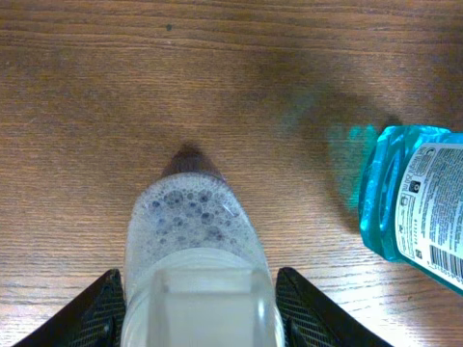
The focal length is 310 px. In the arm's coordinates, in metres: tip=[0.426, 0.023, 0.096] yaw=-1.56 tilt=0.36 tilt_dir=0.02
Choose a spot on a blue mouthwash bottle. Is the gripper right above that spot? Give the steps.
Blue mouthwash bottle: at (435, 197)
Spot straight below the gripper: (204, 211)
Gap right in the image ≈ 0.102 m
Gap up in the image ≈ 0.021 m
Image right, in the arm's axes = (cos(yaw), sin(yaw)) = (cos(-1.56), sin(-1.56)) = (0.011, -1.000)
Image up, in the arm's axes = (-sin(yaw), cos(yaw)) = (1.000, 0.011)
Move = gap right × image right + gap up × image up = 0.102 × (0.011, -1.000) + 0.021 × (1.000, 0.011) = (0.022, -0.102) m
Target = tip + move = (0.426, 0.023) + (0.022, -0.102) = (0.448, -0.079) m
Distance to move = √(0.022² + (-0.102)²) = 0.104 m
Lined up (within 0.02 m)? 0.104 ≥ 0.02, so no
